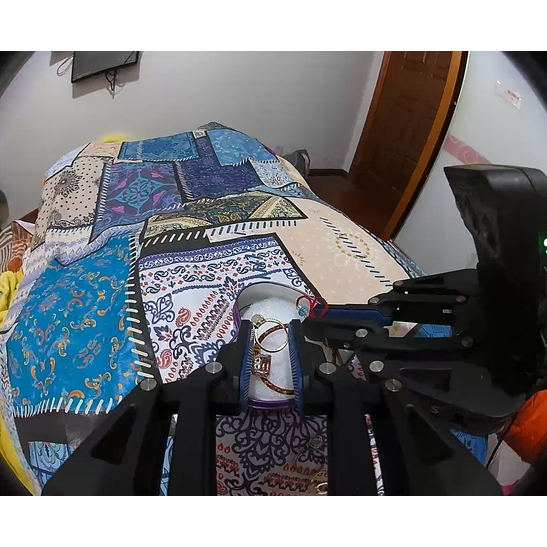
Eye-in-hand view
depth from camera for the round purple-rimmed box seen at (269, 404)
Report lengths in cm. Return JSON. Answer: {"result_cm": 11.2}
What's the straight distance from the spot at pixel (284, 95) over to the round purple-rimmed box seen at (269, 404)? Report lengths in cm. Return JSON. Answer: {"result_cm": 172.8}
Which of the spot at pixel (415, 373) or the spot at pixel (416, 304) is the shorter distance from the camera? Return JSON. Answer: {"result": "spot at pixel (415, 373)"}
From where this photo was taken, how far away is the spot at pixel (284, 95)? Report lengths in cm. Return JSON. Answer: {"result_cm": 117.1}
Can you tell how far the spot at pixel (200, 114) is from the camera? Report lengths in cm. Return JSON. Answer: {"result_cm": 104.0}
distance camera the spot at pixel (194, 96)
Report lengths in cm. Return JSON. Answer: {"result_cm": 91.7}
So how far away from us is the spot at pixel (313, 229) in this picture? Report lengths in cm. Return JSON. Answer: {"result_cm": 31.2}
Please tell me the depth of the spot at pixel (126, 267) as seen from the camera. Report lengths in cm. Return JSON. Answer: {"result_cm": 21.1}
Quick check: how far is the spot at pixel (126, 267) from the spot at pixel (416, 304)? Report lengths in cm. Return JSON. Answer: {"result_cm": 28.1}
